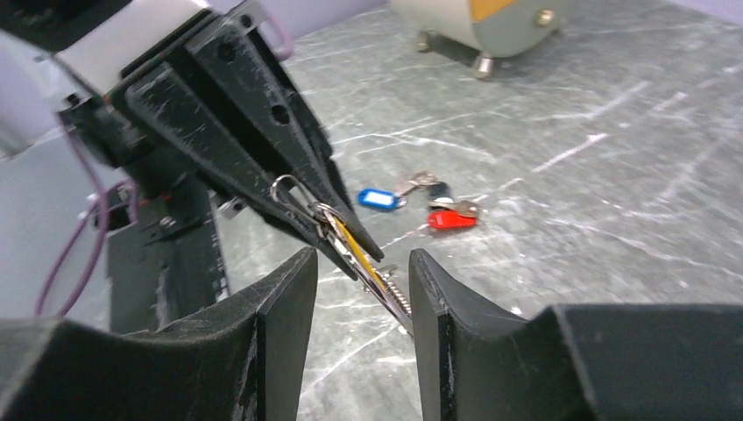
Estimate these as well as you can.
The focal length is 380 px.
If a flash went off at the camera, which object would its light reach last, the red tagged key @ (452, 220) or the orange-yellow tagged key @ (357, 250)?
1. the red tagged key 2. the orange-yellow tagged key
1. the red tagged key
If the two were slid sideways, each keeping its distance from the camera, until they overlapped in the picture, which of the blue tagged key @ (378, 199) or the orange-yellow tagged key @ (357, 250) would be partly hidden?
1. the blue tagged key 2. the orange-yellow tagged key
1. the blue tagged key
